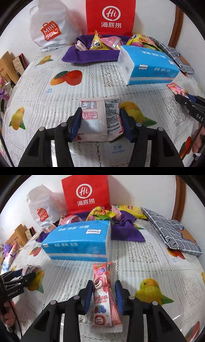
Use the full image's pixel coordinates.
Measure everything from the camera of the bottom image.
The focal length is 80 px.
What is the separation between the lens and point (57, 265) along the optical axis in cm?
16.2

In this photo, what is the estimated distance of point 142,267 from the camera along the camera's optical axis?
0.142 meters

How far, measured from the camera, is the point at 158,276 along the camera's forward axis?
4.92 inches

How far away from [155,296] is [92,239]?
14.0 cm

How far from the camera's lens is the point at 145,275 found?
0.130 m

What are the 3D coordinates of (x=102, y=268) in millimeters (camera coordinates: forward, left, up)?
(124, 3, -9)

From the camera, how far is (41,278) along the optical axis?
0.139 meters

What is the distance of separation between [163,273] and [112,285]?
4.25 inches

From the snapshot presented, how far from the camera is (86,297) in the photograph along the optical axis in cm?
7.9

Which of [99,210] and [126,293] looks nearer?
[126,293]

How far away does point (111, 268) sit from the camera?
5.81 inches

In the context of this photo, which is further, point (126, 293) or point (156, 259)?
point (156, 259)

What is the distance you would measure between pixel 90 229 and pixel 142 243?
14.1 centimetres

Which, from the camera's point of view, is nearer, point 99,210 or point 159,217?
point 99,210

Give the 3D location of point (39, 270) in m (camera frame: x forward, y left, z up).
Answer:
(0.157, 0.174, -0.020)

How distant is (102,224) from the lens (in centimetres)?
14.6

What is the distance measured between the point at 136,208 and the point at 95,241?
0.384 m
